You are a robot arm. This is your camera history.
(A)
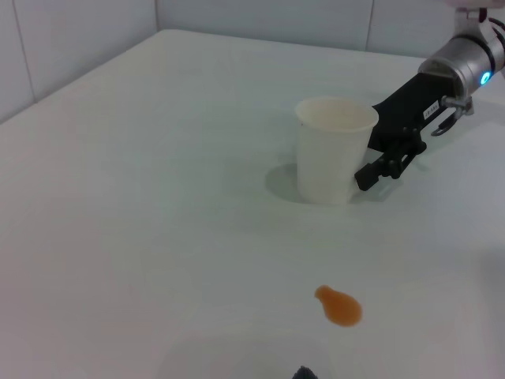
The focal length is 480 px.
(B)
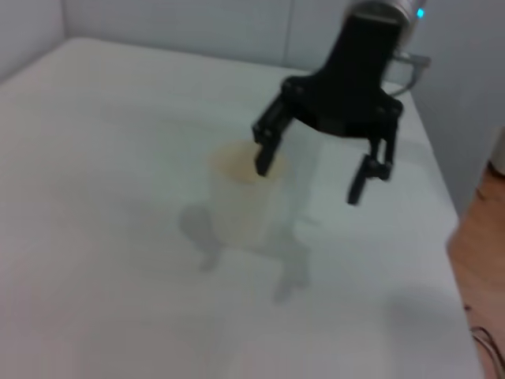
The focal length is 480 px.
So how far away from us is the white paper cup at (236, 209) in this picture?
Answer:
Depth: 40.4 cm.
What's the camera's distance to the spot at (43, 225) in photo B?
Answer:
Roughly 43.3 cm from the viewpoint.
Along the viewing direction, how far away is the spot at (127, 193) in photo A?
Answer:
I'd estimate 43.8 cm.
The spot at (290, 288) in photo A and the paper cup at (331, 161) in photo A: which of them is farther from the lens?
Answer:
The paper cup at (331, 161) in photo A, I'd say.
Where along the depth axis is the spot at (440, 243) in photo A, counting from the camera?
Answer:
Maybe 40.1 cm.
